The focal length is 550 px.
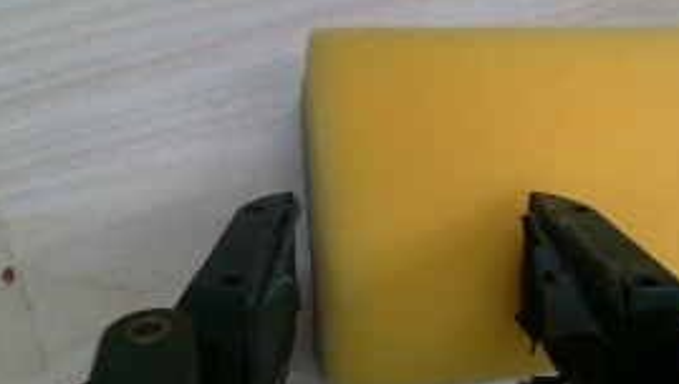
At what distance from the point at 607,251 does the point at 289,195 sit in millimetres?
55

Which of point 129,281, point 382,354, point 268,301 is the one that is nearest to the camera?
point 268,301

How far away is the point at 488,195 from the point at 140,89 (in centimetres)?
9.0

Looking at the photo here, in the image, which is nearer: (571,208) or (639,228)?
(571,208)

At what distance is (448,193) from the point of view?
0.363 feet

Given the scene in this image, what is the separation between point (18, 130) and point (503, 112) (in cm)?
11.4

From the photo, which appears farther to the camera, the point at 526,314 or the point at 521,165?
the point at 521,165

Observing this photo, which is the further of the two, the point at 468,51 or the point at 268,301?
the point at 468,51

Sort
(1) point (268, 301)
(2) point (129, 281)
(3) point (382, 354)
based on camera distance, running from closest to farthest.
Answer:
1. (1) point (268, 301)
2. (3) point (382, 354)
3. (2) point (129, 281)

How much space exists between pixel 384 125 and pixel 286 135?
37mm

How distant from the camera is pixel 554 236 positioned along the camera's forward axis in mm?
85

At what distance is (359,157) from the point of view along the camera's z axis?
11.1 centimetres

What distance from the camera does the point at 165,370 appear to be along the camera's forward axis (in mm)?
63

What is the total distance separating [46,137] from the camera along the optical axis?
0.446 feet

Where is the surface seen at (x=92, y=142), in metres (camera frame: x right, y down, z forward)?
(-0.060, -0.012, 0.137)

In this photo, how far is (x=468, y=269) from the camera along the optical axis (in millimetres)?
96

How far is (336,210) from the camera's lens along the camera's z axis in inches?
4.20

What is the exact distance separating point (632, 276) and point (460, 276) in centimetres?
3.5

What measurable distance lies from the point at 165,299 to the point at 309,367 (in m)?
0.04

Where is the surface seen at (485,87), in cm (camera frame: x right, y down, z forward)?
(3.1, -2.2, 11.5)

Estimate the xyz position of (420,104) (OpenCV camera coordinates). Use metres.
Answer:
(0.017, -0.018, 0.114)

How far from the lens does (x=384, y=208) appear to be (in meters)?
0.11

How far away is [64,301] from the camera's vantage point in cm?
12.9
